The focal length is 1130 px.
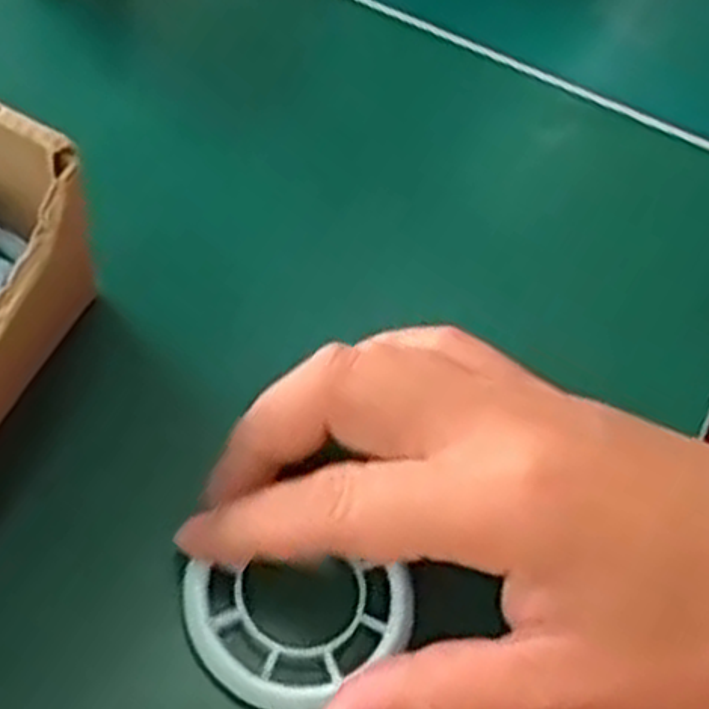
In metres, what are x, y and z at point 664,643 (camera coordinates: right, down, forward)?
(0.064, 0.060, 0.254)

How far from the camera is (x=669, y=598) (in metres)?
0.251

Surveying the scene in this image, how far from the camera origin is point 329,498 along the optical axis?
27.0cm

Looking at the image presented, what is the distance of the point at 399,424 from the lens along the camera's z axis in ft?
0.911

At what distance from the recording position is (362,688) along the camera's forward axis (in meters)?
0.276

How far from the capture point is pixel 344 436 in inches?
11.12

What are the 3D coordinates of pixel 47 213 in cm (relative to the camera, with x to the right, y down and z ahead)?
(-7.4, -3.4, 26.7)

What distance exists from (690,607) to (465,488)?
0.169 feet

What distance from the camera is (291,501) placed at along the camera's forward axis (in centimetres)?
27.5

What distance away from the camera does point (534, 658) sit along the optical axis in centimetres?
26.6

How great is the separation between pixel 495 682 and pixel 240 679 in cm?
6.1

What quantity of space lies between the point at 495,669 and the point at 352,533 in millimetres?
44

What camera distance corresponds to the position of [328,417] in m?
0.282

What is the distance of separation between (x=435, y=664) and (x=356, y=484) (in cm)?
4.4

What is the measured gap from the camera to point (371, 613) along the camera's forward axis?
0.295 metres

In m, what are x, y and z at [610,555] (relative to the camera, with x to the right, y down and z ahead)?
(0.053, 0.042, 0.252)
